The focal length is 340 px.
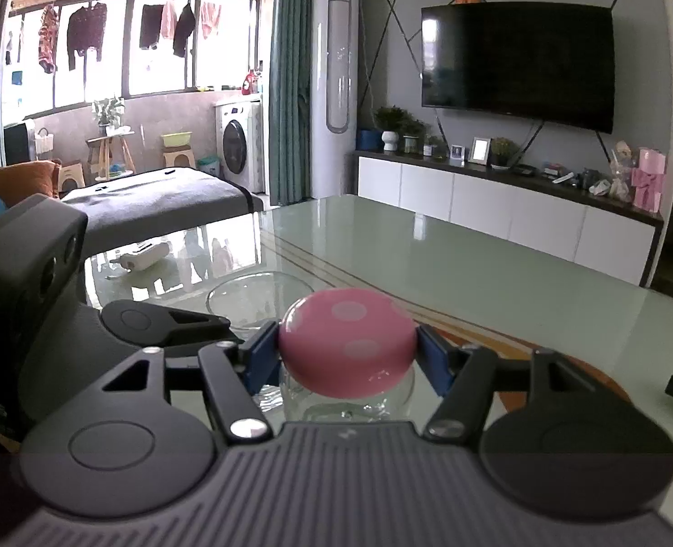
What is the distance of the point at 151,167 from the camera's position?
109.38 inches

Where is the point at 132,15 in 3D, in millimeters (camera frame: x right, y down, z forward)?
(-1958, -2355, 2008)

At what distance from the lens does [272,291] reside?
0.455 m

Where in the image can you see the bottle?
[346, 402]

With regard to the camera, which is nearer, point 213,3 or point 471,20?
point 471,20

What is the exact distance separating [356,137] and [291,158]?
51.5cm

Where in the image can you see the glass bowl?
(250, 295)

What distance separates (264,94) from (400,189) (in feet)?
4.335

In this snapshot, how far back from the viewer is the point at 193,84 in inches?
108.58

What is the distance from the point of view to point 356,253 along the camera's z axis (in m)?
0.582

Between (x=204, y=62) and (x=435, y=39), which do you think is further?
(x=204, y=62)

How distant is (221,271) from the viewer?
510mm

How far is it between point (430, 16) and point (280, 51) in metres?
1.086

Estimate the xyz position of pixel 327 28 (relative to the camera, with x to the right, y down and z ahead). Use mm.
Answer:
(-81, -1744, 1960)

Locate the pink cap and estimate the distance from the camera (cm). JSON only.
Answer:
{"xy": [346, 340], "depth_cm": 11.5}

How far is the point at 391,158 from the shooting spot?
2.045m

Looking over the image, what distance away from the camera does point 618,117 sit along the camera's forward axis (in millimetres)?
1129

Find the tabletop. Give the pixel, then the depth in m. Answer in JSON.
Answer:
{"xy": [482, 279], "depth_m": 0.481}

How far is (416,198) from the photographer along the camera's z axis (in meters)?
1.992

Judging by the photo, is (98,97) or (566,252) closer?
(566,252)

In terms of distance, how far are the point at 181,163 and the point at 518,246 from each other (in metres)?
3.127
